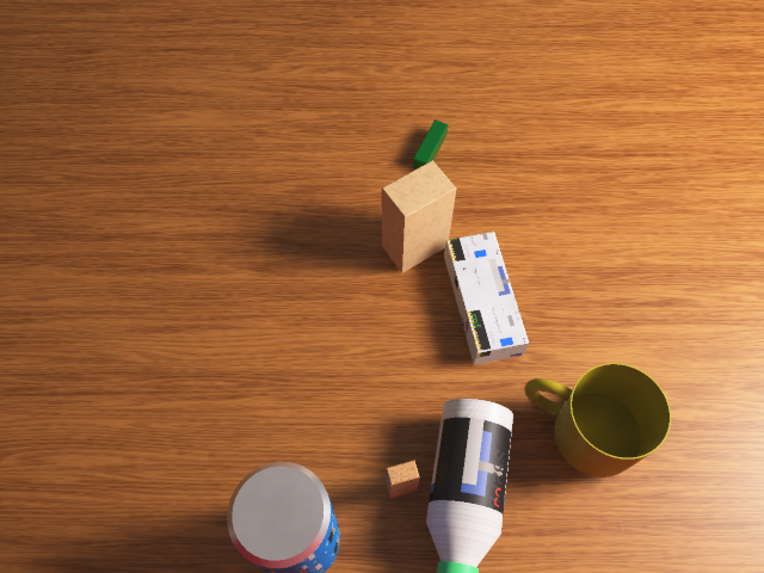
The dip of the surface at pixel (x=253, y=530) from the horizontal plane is 0°.
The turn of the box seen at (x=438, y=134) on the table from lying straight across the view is 65°.
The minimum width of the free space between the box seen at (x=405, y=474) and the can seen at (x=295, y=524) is 4.5 centimeters.
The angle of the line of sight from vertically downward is 27°.
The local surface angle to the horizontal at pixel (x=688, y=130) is 0°.
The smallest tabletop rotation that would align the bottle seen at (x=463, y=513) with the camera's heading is 11°.
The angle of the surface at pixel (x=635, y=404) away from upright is 2°.
